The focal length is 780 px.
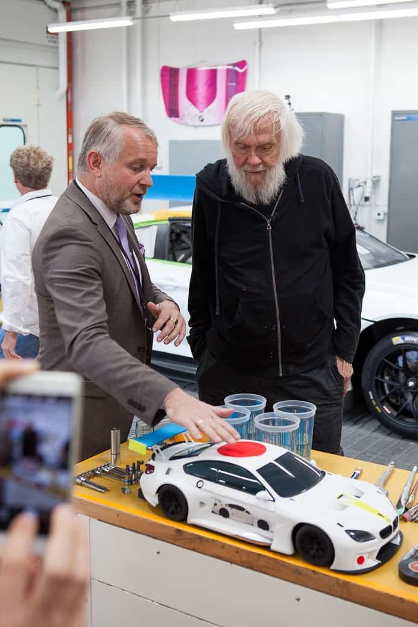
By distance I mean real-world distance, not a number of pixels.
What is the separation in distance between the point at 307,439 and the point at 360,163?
21.9 ft

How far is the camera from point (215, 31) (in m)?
9.34

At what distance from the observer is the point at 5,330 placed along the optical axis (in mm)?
3805

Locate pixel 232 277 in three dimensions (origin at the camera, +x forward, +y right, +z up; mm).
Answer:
(2533, 77, 117)

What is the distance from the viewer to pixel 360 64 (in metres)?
8.23

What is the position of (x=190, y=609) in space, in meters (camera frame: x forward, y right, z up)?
(1.89, -0.05, -0.72)

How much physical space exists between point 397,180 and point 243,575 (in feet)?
21.1

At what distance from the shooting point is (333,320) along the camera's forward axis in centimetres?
270

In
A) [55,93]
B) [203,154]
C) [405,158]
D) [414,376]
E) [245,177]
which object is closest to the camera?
[245,177]

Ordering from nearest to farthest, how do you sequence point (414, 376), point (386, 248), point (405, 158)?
point (414, 376)
point (386, 248)
point (405, 158)

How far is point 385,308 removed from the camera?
179 inches

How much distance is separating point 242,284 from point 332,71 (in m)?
6.59

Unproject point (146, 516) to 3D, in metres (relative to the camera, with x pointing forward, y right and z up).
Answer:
(1.88, -0.15, -0.49)

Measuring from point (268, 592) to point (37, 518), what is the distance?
45.4 inches

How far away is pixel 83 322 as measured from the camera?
1.86 m

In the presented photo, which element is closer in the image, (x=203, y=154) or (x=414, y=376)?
(x=414, y=376)

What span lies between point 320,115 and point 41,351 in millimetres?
6281

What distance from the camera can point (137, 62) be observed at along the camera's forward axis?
33.3 ft

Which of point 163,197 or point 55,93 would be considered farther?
point 55,93

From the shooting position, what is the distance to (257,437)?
6.87 ft

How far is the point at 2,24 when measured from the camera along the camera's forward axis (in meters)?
10.1

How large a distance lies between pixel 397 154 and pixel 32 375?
287 inches

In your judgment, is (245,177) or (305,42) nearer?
(245,177)
